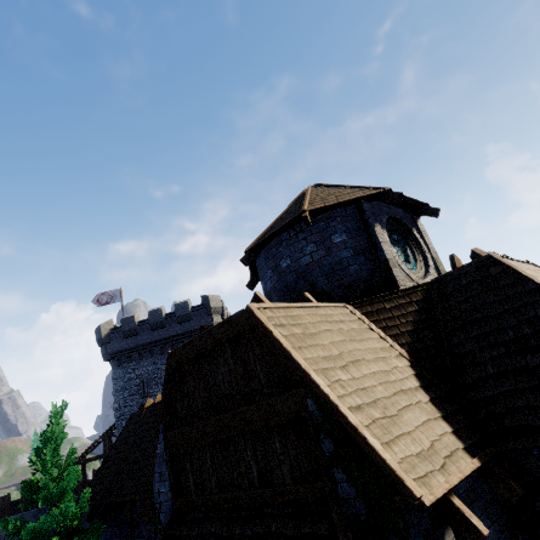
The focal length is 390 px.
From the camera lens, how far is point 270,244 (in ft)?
38.3

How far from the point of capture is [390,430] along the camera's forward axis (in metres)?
5.88

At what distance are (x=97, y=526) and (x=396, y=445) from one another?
1442 centimetres

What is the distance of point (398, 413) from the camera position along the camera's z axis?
21.0 feet

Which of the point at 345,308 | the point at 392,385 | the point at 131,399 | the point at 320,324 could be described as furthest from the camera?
the point at 131,399

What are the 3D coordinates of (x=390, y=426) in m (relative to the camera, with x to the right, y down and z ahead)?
(1.72, 2.23, 5.96)

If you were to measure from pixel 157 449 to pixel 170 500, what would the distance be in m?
1.04

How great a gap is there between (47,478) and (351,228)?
13614 millimetres

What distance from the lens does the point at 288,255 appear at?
11.1m

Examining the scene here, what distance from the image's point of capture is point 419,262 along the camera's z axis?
1188cm

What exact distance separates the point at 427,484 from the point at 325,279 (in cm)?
564

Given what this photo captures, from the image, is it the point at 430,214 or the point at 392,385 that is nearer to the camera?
the point at 392,385

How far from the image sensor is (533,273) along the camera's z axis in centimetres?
848

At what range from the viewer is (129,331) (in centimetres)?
3558

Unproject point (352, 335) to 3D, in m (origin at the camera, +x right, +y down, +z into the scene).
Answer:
(1.65, 1.29, 8.06)

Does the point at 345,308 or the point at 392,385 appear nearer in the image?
the point at 392,385

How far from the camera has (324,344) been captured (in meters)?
7.29

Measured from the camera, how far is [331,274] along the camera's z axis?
1030 centimetres

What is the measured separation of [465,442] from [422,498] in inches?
77.0

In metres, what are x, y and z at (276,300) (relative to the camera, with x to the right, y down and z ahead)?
(0.17, 0.86, 11.50)

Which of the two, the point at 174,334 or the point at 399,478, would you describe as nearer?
the point at 399,478

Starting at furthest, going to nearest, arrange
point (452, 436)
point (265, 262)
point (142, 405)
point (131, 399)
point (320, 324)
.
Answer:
point (131, 399)
point (142, 405)
point (265, 262)
point (320, 324)
point (452, 436)

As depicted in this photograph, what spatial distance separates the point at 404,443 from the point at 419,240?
7.77 metres
